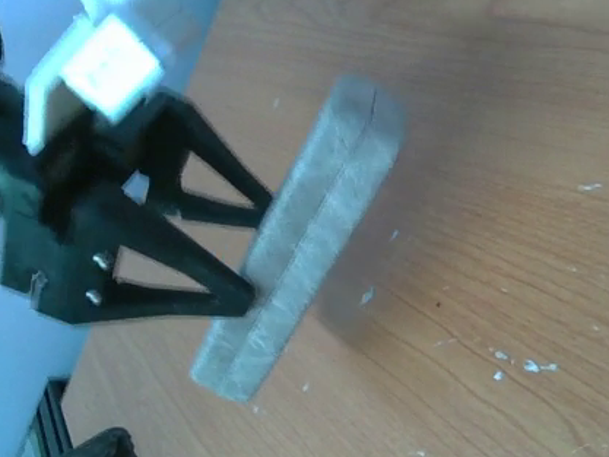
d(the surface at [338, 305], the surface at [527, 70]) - 16.7 cm.
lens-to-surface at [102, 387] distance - 61.2 cm.
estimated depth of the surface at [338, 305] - 34.2 cm.
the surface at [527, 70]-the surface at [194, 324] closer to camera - The surface at [527, 70].
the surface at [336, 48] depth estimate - 42.9 cm.
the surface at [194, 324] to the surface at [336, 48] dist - 24.8 cm.
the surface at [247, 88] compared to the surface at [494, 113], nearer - The surface at [494, 113].
